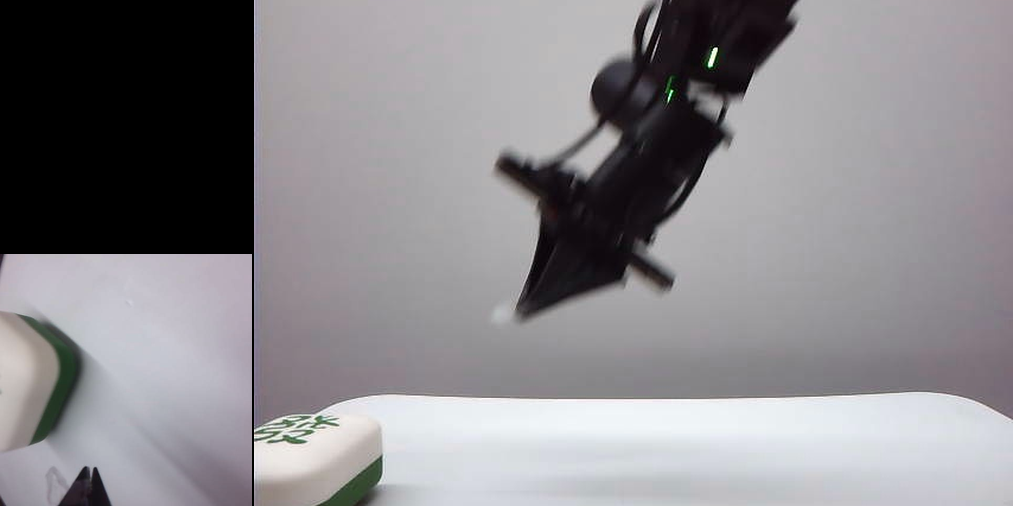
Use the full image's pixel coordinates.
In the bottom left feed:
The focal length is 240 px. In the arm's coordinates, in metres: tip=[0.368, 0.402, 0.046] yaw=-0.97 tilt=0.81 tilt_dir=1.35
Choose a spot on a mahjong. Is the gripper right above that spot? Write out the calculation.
Mahjong: pixel (15, 380)
Going straight down, the gripper lands at: (169, 436)
Gap right in the image: about -0.087 m
Gap up in the image: about 0.036 m
Image right, in the arm's axes = (cos(yaw), sin(yaw)) = (cos(-0.97), sin(-0.97)) = (0.565, -0.825)
Image up, in the arm's axes = (-sin(yaw), cos(yaw)) = (0.825, 0.565)
Move = gap right * image right + gap up * image up = -0.087 * (0.565, -0.825) + 0.036 * (0.825, 0.565) = (-0.019, 0.092) m
Goal = tip + move = (0.368, 0.402) + (-0.019, 0.092) = (0.349, 0.494) m
Length of the move = sqrt((-0.019)^2 + 0.092^2) = 0.094 m
Lined up (within 0.02 m)? 0.094 >= 0.02, so no
